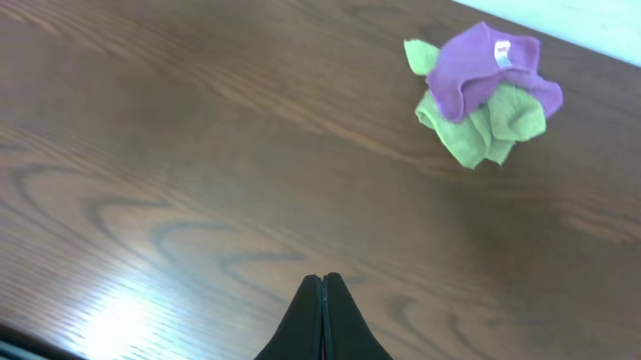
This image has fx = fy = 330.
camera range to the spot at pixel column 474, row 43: 53cm
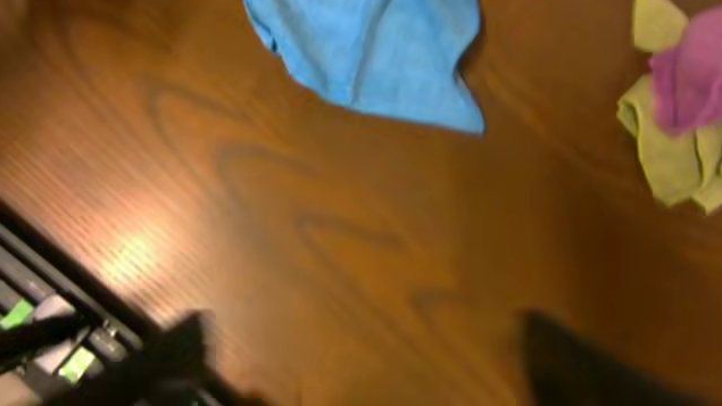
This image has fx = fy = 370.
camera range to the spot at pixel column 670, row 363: 38cm
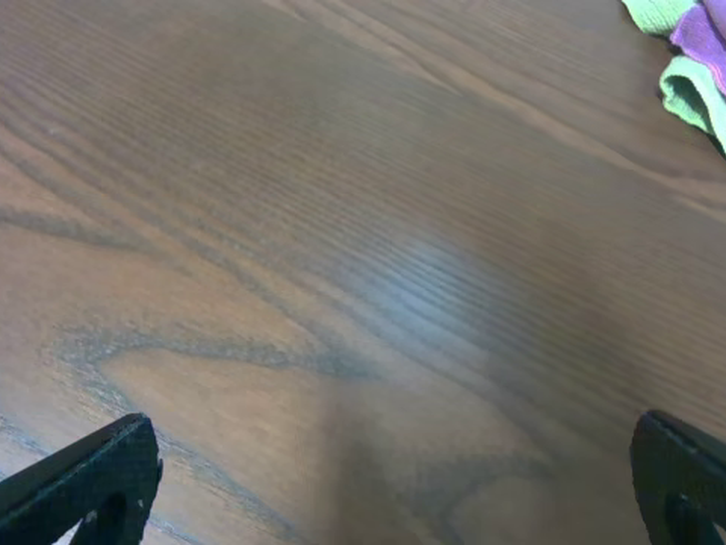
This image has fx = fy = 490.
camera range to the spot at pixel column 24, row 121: 24cm
